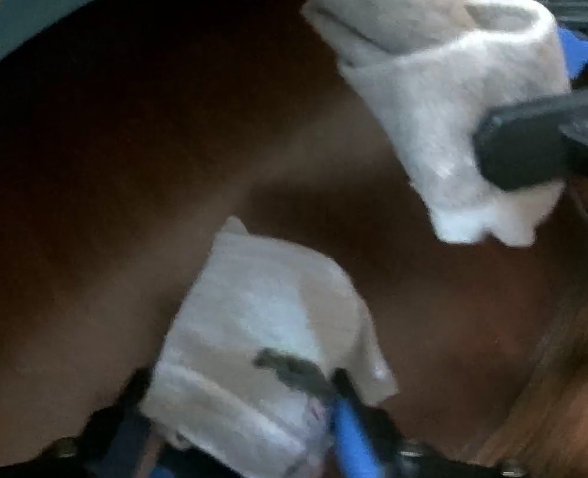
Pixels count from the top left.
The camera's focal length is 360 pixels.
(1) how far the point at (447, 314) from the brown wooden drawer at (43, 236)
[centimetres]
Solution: 16.8 cm
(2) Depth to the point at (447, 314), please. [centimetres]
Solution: 14.6 cm
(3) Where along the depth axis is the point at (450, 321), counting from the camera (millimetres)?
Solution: 146 mm
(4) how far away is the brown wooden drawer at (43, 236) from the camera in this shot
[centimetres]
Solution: 11.7 cm
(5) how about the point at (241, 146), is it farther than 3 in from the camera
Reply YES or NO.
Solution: YES
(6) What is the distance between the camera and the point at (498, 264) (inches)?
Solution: 6.2 in
